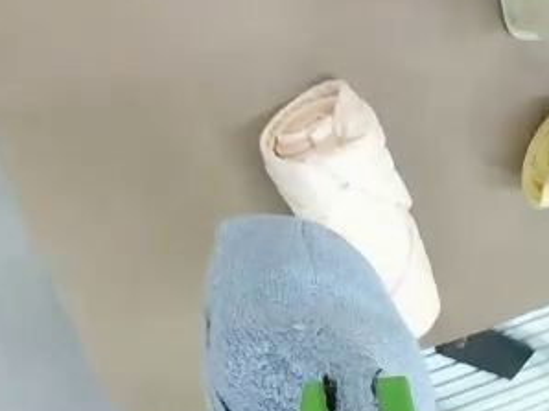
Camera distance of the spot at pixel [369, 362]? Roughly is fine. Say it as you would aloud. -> Sixteen centimetres.
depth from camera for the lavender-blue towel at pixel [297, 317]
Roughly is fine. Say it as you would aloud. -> Eighteen centimetres.
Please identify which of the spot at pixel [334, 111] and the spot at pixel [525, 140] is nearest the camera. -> The spot at pixel [334, 111].
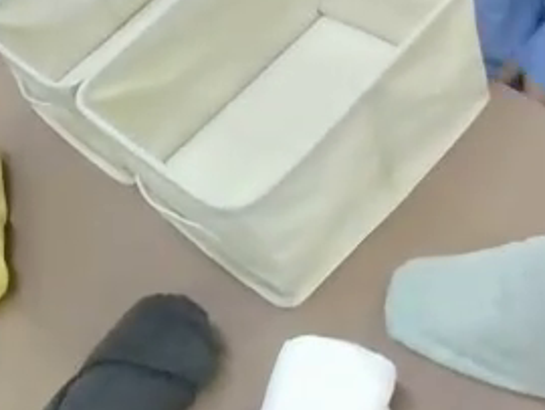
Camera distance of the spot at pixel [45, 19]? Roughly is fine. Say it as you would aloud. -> Seventy-eight centimetres.
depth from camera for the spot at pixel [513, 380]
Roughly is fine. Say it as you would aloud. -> Forty-nine centimetres.
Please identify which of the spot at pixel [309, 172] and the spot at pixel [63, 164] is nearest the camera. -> The spot at pixel [309, 172].
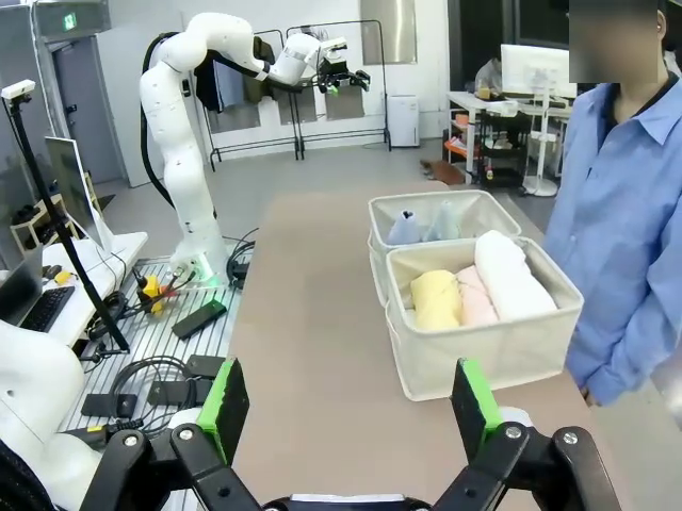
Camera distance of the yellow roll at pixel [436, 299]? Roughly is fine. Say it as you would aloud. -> Sixty-four centimetres.
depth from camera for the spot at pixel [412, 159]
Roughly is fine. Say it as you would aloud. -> Four hundred eight centimetres.
